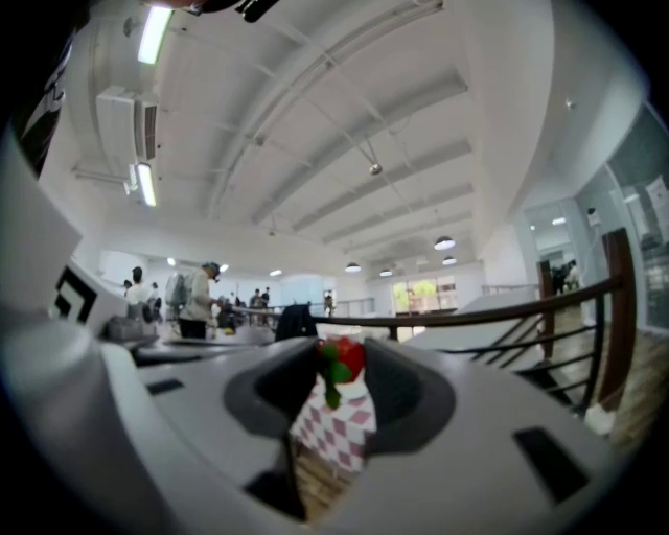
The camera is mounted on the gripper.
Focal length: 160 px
<question>How far into the scene is the point at [348, 348], counting from the camera, in m? Tell me briefly.</question>
<answer>0.10 m.</answer>
<question>Find the depth of the point at [374, 283]. Use m. Tell me briefly.</question>
<answer>It's 6.15 m away.</answer>
<question>Quick one: depth of the red strawberry at [346, 359], in m? Tell me briefly.</question>
<answer>I'd estimate 0.10 m.</answer>
<question>If I drew a straight line from the red strawberry at [346, 359] to the point at [374, 283], how long would it be, in m? Tell me briefly.</question>
<answer>Roughly 6.27 m in a straight line.</answer>
<question>Camera distance of the point at [278, 212], in m? Tell me briefly.</question>
<answer>4.10 m or so.</answer>
